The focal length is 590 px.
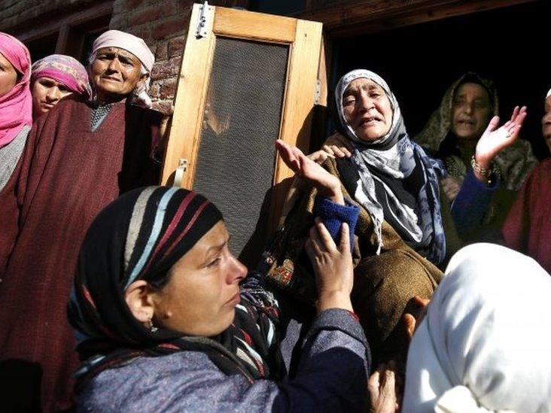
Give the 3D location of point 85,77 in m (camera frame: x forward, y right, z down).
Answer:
(3.34, -1.08, -0.73)

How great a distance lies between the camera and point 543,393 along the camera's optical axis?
0.99m

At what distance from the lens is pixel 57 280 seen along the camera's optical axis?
2.18 meters

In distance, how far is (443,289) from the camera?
45.5 inches

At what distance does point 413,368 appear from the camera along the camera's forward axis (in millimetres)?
1103

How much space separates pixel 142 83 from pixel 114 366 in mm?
1980

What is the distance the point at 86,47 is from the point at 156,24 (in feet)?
4.08

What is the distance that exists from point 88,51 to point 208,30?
2.38m

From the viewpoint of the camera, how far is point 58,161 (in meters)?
2.41

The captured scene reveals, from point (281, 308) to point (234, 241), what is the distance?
0.72 m

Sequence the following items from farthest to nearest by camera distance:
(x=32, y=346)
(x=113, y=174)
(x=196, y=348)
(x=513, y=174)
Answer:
(x=513, y=174), (x=113, y=174), (x=32, y=346), (x=196, y=348)

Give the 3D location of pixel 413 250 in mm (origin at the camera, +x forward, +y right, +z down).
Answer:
(2124, 488, 154)

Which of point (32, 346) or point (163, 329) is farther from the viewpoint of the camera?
point (32, 346)

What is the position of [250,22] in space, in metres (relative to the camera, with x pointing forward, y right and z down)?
(2.76, -0.12, -0.86)

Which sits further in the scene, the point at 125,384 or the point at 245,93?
the point at 245,93

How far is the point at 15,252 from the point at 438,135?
2.53m

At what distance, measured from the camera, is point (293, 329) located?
1825mm

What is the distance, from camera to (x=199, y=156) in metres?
2.57

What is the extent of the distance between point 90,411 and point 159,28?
3.02 metres

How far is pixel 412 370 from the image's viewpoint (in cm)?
110

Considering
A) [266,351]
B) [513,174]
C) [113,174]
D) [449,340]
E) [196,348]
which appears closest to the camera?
[449,340]

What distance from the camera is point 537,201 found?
207cm

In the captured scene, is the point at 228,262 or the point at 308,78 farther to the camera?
the point at 308,78
